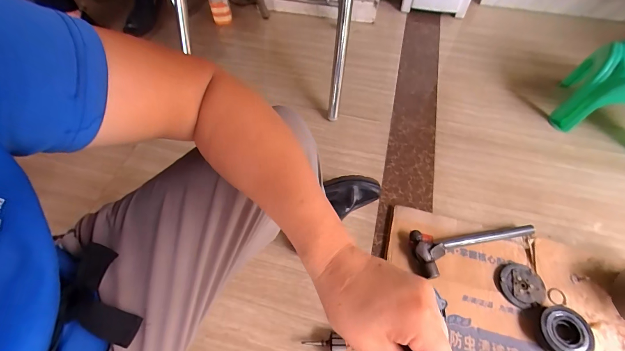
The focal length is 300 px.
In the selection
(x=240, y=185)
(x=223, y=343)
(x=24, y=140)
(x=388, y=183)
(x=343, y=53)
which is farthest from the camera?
(x=343, y=53)

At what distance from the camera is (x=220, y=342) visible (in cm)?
68.3

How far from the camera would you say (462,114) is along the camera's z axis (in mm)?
1072

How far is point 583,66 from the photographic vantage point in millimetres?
1088

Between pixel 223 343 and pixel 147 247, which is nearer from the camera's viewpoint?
pixel 147 247

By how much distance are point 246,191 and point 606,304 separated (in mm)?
925

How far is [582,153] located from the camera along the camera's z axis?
1013 millimetres

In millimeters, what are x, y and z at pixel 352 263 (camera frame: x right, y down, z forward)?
(33, 72, 243)

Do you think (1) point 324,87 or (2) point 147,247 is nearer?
(2) point 147,247

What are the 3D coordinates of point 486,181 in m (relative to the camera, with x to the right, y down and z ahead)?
(0.537, 0.020, 0.925)

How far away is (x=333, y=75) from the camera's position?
1143 millimetres

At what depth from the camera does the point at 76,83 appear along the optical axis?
211mm

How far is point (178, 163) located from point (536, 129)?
1.183 m

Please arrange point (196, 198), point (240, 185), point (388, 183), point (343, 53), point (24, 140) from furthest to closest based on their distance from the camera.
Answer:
point (343, 53) → point (388, 183) → point (196, 198) → point (240, 185) → point (24, 140)

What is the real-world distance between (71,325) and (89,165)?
2.533ft

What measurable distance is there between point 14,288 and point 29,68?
0.162 meters

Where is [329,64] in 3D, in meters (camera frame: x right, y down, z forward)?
(0.070, -0.465, 1.259)

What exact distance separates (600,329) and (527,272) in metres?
0.183

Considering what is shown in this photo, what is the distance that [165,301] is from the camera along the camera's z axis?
1.262ft

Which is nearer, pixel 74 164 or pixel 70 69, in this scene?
pixel 70 69

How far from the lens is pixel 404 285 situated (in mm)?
227

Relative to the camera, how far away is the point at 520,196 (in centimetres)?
89.5

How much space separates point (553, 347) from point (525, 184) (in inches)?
18.06
